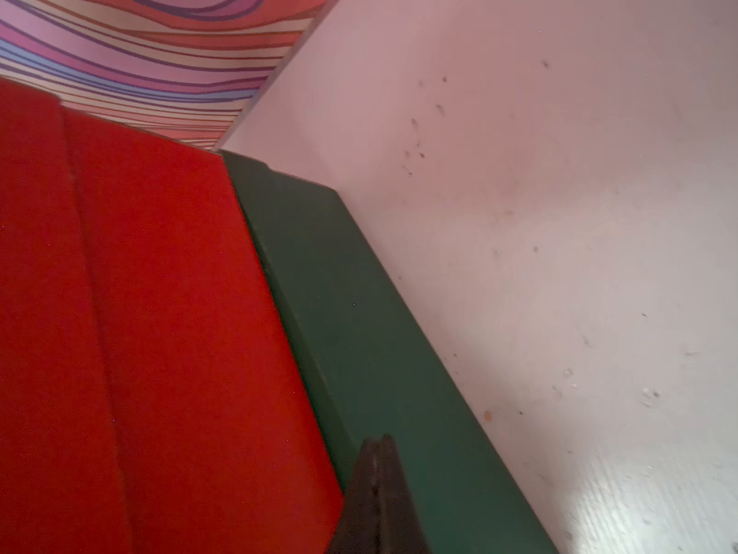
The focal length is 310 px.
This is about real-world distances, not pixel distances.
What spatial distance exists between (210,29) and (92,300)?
346 millimetres

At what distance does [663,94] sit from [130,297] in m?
0.278

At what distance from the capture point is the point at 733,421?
14.3cm

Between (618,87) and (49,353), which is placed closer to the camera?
(49,353)

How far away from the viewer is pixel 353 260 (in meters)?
0.251

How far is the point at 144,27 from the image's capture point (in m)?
0.333

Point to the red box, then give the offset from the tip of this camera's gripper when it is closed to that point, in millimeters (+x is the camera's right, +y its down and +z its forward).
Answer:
(145, 287), offset (-104, -46, 48)

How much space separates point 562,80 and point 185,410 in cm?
26.1

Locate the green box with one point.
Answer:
(362,311)

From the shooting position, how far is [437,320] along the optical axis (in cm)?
24.2

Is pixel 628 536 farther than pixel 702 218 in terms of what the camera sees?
Yes

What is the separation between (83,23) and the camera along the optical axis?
319 mm

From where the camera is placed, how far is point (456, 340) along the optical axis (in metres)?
0.232

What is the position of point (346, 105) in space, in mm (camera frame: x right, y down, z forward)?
(-22, -155, 302)

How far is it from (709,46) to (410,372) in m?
0.230

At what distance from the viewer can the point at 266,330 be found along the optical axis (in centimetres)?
16.9

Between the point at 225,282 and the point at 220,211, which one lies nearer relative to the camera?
the point at 225,282

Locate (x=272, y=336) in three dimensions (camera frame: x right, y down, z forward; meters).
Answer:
(-0.051, 0.030, 0.169)

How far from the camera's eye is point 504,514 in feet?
0.600
